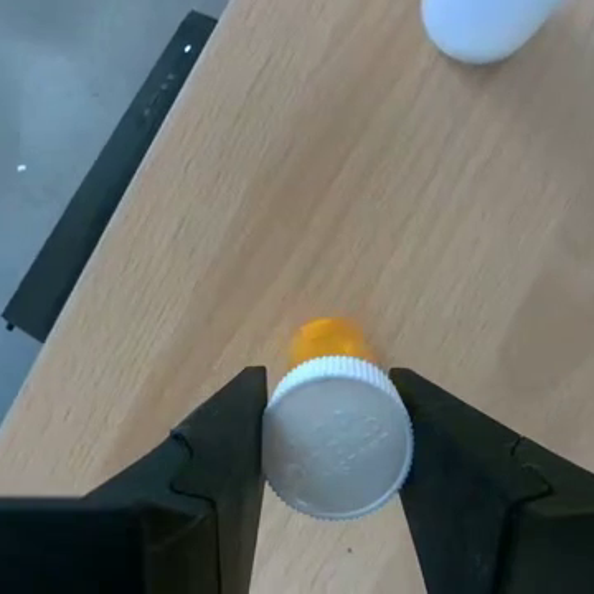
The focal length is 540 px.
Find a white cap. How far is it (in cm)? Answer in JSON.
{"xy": [337, 426], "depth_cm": 8.7}
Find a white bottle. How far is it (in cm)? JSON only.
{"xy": [479, 30], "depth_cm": 13.6}
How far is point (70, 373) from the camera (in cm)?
15.4
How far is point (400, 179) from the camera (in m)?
0.151
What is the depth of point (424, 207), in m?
0.150
